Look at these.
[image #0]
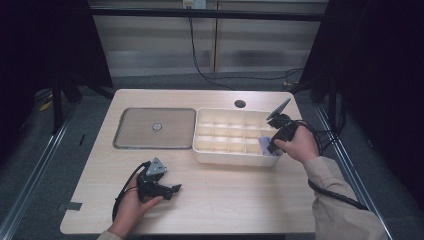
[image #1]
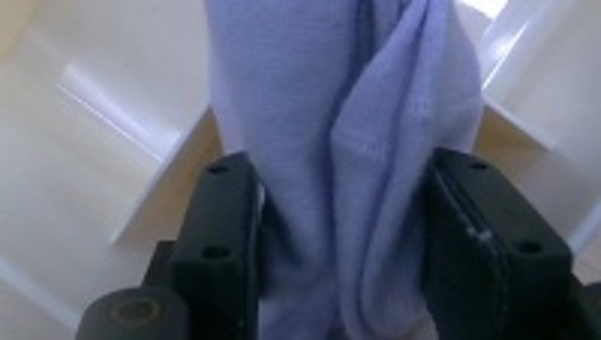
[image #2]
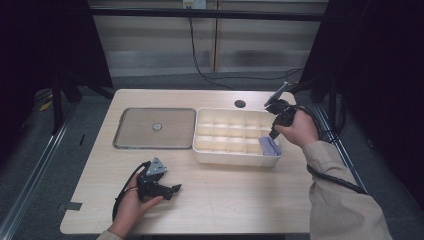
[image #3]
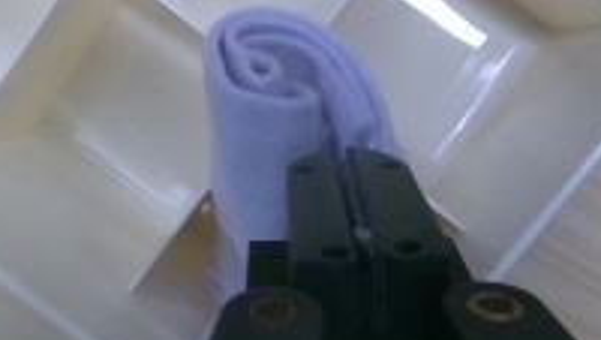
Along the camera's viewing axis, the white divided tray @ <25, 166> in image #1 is 131 millimetres out.
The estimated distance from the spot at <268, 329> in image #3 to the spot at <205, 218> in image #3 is 145 millimetres.
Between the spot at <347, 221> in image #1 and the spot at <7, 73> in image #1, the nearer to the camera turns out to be the spot at <347, 221> in image #1.
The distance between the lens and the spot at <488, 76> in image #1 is 167 millimetres.
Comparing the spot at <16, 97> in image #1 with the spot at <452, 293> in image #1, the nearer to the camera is the spot at <452, 293> in image #1.
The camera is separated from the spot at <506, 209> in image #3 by 148 millimetres.
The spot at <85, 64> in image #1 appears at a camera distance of 171 millimetres.
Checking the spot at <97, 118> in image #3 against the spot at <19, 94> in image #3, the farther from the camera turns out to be the spot at <97, 118> in image #3.
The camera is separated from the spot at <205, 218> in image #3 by 208 millimetres.
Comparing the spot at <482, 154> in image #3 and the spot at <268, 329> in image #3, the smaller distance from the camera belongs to the spot at <268, 329> in image #3.
